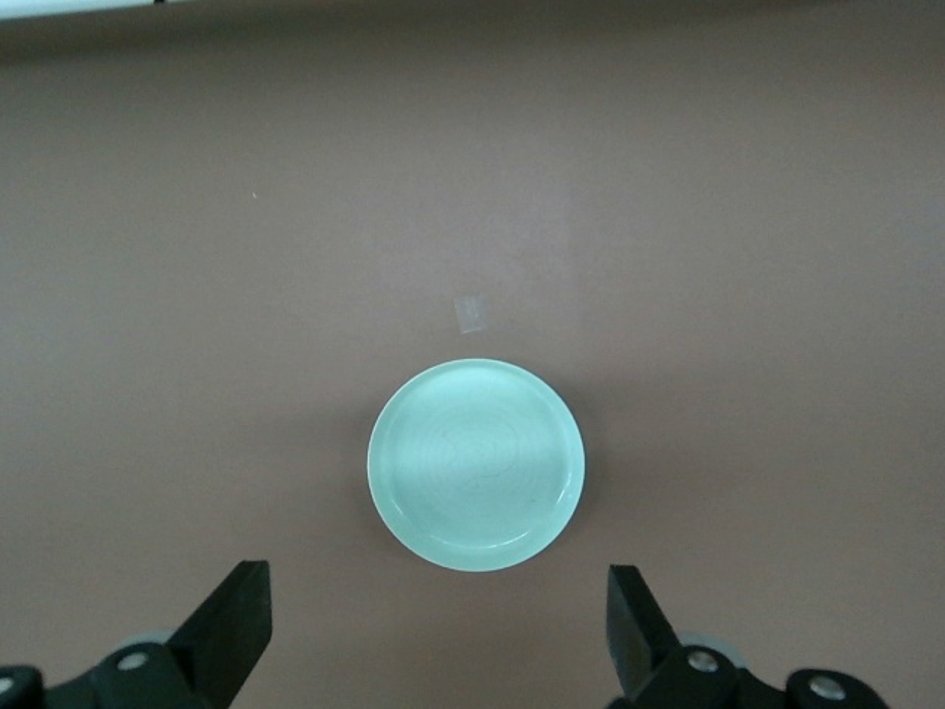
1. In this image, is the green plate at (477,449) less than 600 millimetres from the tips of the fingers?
yes
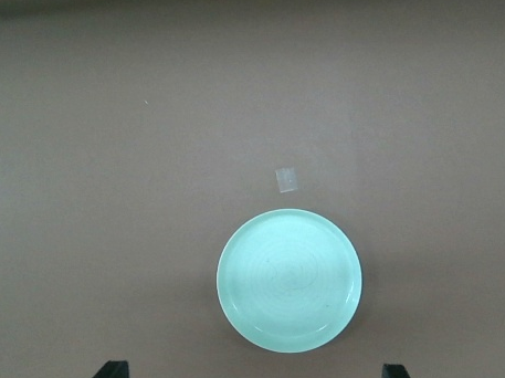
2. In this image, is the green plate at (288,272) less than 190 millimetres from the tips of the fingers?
no
